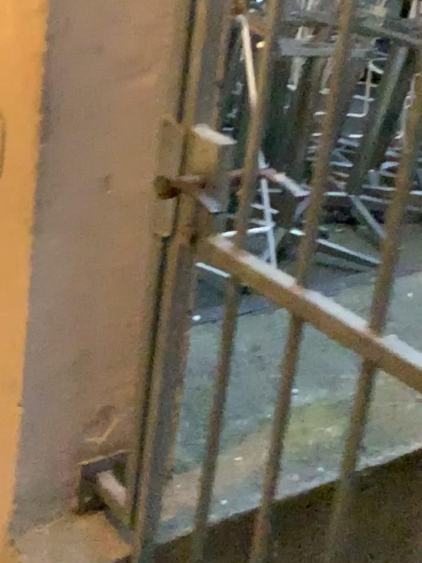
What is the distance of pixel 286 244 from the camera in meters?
2.81

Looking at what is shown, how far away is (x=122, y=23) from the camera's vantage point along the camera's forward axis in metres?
1.32

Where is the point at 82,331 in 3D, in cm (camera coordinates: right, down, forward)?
(-21, 8, 152)

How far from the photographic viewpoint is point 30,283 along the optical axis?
4.59 ft

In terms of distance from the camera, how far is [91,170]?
1.40m

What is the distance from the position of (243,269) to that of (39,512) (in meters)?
0.65

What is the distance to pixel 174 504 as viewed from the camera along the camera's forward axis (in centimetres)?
169

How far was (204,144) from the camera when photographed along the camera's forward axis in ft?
4.11

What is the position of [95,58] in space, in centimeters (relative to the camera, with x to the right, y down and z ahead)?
(-17, -33, 133)

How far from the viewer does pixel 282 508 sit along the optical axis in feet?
6.04

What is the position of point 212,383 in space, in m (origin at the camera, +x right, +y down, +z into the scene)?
(0.00, 0.14, 1.32)

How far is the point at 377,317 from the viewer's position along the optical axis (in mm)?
1688

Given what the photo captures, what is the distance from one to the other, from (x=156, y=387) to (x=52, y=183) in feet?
1.13

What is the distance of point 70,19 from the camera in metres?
1.28
